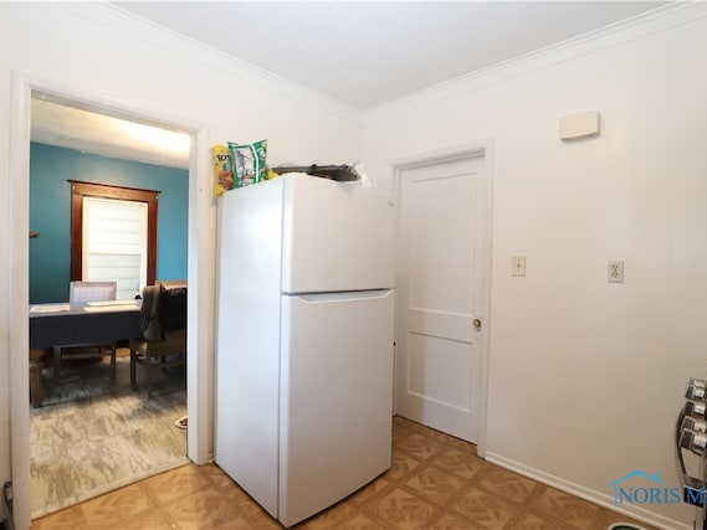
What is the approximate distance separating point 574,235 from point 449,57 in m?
1.26

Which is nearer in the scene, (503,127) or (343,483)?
(343,483)

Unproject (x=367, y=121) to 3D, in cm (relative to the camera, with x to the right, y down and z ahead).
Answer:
(11, -120, 306)

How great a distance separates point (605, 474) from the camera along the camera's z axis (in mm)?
1910

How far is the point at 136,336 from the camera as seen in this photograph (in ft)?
10.9

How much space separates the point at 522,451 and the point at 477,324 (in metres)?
0.77

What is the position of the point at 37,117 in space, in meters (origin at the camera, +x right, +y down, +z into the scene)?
(-2.90, -1.36, 3.34)

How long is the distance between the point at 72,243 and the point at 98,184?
0.79m

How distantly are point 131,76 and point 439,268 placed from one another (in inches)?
86.3

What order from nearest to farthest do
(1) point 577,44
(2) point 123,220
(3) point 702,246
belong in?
(3) point 702,246 → (1) point 577,44 → (2) point 123,220

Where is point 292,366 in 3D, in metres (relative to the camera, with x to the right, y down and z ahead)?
(-0.28, 0.46, 1.67)

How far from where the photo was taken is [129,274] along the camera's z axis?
489 centimetres

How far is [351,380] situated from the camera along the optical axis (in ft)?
6.33

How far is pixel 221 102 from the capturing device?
2.23 m

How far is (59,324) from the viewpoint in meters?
2.91

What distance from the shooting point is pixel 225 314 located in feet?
6.95

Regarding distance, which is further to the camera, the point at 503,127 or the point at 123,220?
the point at 123,220

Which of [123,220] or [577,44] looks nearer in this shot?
[577,44]

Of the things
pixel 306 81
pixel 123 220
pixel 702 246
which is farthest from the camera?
pixel 123 220

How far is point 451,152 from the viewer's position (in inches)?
99.2

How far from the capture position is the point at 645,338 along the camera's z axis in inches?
71.1

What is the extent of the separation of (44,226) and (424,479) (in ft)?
15.7

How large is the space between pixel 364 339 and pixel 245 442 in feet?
2.72
